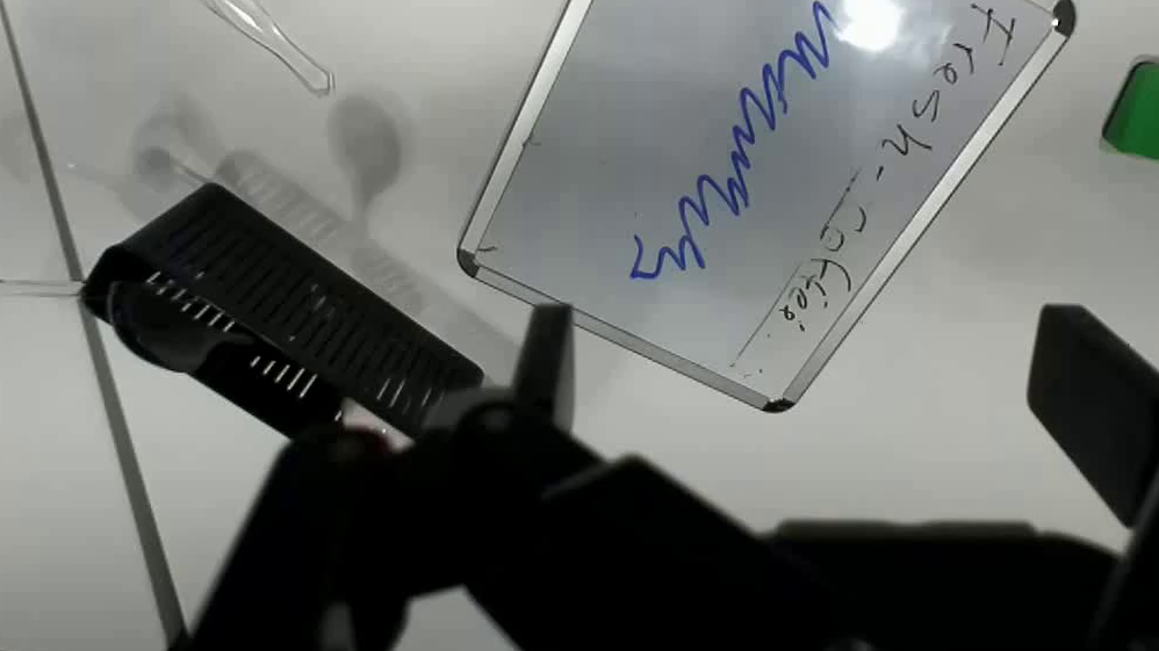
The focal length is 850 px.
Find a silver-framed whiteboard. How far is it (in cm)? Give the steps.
Position in the image: (801, 49)
Edges: (558, 23), (944, 201)
Size in pixels = √((944 - 558)² + (201 - 23)²) = 425 px
Real size ≈ 28.7 cm
Depth = focal length × real size / size in pixels = 850 × 28.7 / 425 = 57.4 cm
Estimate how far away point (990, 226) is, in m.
0.591
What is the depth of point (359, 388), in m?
0.572
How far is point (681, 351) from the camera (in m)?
0.657
